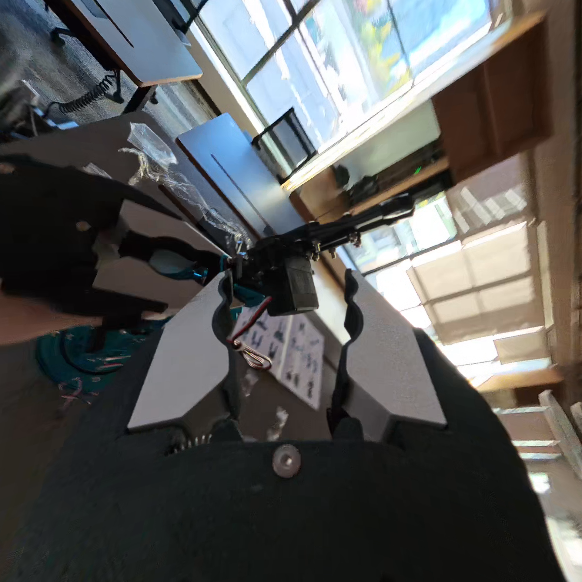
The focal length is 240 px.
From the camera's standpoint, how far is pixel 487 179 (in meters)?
3.10

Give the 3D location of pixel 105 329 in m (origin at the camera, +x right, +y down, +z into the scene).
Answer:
(-0.122, 0.025, 0.161)

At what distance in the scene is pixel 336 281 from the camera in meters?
4.40

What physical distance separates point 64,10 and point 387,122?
8.020 ft

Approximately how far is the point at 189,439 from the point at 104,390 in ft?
0.09

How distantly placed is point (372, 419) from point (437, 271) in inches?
194.07

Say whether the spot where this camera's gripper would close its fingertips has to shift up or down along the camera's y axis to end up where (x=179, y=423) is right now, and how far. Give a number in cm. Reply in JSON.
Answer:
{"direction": "down", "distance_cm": 4.6}

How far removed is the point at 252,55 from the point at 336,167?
1.56 metres

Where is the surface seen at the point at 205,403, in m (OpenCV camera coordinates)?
(-0.023, 0.030, 0.065)

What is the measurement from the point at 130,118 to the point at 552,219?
443.4 centimetres

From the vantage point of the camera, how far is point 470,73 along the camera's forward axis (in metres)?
2.27

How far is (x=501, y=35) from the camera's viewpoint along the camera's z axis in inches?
82.02

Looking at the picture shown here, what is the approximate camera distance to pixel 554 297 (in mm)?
3828

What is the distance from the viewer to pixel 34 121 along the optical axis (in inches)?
52.25

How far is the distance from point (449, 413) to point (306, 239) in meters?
0.11

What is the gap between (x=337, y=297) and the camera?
4177 mm

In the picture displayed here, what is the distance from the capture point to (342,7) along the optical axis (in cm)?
240.2

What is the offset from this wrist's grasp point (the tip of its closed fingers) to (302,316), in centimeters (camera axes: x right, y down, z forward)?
(4.6, 10.9, 76.2)

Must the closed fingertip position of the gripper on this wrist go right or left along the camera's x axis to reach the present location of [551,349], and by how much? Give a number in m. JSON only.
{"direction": "right", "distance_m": 5.044}

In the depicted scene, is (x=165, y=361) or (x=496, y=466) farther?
(x=165, y=361)

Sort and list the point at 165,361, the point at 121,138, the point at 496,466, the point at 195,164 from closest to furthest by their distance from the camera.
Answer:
the point at 496,466
the point at 165,361
the point at 121,138
the point at 195,164

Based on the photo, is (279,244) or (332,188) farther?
(332,188)

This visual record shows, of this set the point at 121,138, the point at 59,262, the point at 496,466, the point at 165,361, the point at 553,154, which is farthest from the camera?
the point at 553,154

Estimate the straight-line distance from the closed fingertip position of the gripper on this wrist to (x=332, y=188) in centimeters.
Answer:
311.2

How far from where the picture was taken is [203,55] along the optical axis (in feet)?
8.45

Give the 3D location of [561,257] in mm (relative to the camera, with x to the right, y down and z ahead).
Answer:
(3718, -460, 3356)

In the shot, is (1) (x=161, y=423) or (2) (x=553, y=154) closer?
(1) (x=161, y=423)
